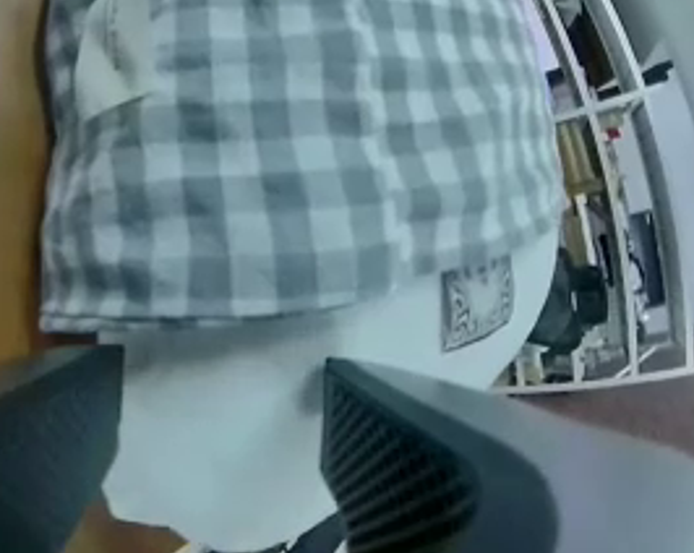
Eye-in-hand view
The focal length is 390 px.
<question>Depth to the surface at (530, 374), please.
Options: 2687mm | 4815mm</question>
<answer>2687mm</answer>
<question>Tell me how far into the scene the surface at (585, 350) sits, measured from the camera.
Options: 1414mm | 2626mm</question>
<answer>2626mm</answer>
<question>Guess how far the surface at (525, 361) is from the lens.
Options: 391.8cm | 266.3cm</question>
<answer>266.3cm</answer>
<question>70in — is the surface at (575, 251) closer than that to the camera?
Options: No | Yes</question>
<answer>No</answer>
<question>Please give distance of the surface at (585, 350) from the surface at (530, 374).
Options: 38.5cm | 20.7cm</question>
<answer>38.5cm</answer>
